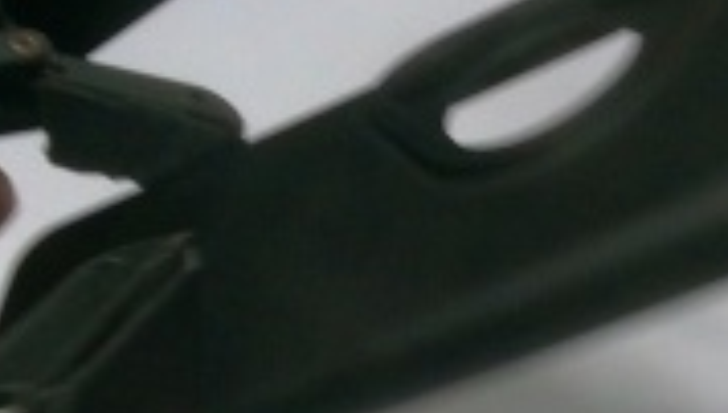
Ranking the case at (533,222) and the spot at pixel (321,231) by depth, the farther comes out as the spot at pixel (321,231).
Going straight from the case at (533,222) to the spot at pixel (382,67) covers 32.1 cm.
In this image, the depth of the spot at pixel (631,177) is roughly 12.9 cm.
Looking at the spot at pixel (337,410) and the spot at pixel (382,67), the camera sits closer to the spot at pixel (337,410).
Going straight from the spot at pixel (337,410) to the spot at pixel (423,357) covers 1.8 cm.
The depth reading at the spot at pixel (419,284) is 14.2 cm.
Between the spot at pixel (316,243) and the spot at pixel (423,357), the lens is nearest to the spot at pixel (423,357).
